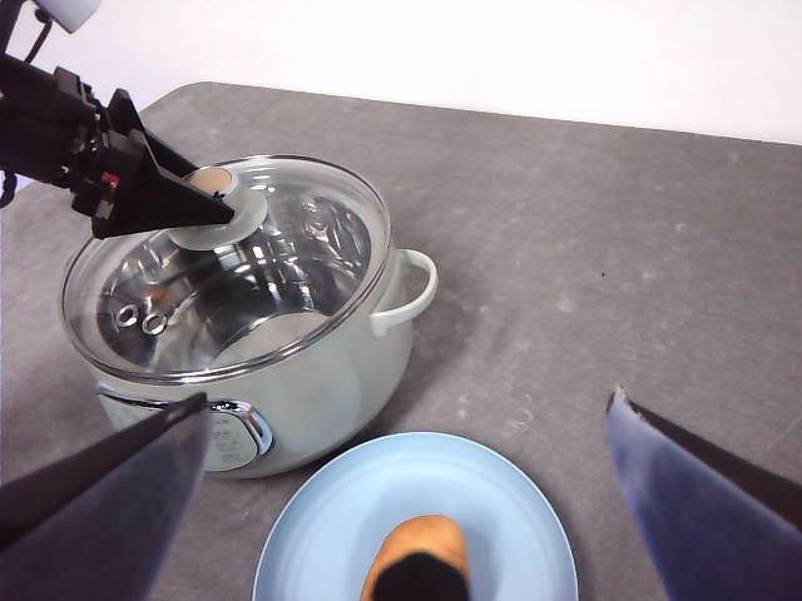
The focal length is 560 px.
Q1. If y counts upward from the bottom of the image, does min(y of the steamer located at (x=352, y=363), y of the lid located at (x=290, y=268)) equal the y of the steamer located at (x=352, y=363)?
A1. yes

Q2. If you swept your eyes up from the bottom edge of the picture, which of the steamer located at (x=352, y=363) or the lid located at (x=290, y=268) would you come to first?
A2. the steamer

